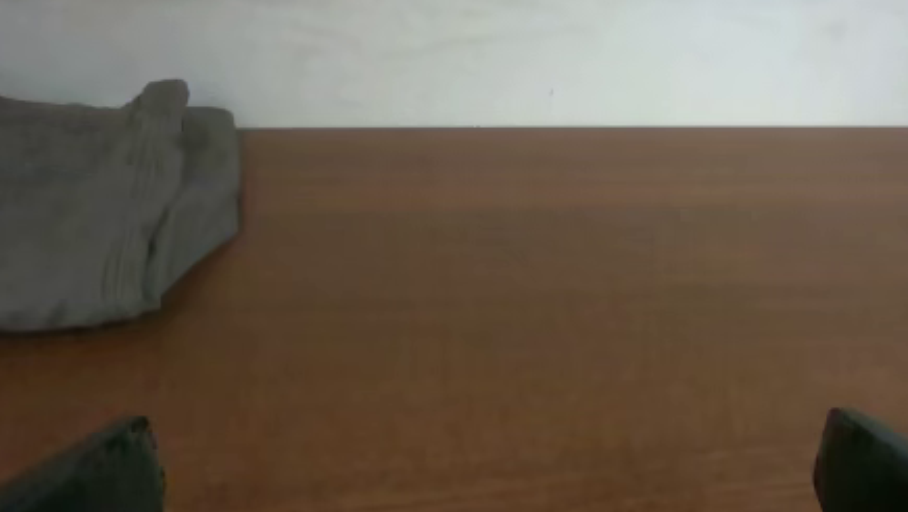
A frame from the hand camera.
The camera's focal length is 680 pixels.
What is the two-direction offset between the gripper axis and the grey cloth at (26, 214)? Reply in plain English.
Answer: Move 290 mm left and 114 mm down.
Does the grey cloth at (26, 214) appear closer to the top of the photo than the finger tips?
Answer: Yes.
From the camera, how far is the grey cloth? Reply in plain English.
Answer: I'd say 417 mm.
